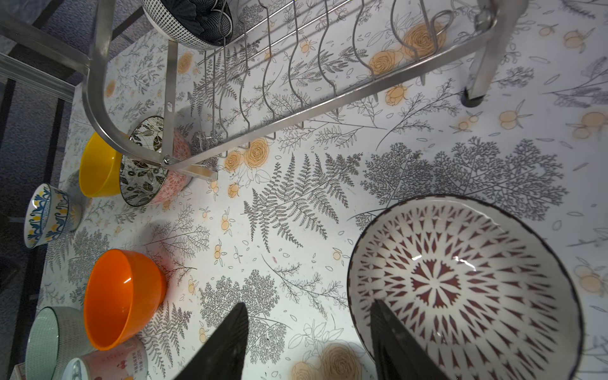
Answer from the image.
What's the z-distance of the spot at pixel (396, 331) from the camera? The spot at pixel (396, 331) sits about 75 millimetres away.
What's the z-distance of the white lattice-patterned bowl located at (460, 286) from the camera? The white lattice-patterned bowl located at (460, 286) sits about 160 millimetres away.
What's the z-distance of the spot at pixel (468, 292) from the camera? The spot at pixel (468, 292) sits about 157 millimetres away.
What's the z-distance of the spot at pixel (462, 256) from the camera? The spot at pixel (462, 256) sits about 160 millimetres away.
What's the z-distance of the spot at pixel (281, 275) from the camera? The spot at pixel (281, 275) sits about 235 millimetres away.
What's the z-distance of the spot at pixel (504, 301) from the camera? The spot at pixel (504, 301) sits about 140 millimetres away.
